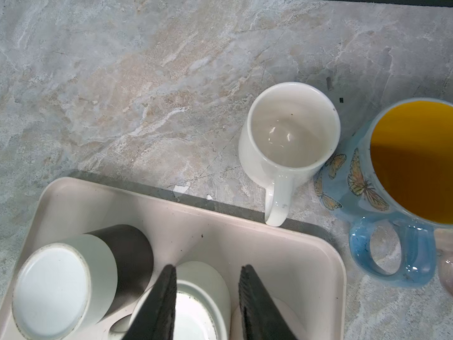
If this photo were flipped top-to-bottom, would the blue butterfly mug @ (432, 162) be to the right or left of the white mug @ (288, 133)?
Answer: right
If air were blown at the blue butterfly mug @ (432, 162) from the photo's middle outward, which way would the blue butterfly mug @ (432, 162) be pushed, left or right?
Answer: right
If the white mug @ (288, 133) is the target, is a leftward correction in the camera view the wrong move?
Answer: yes
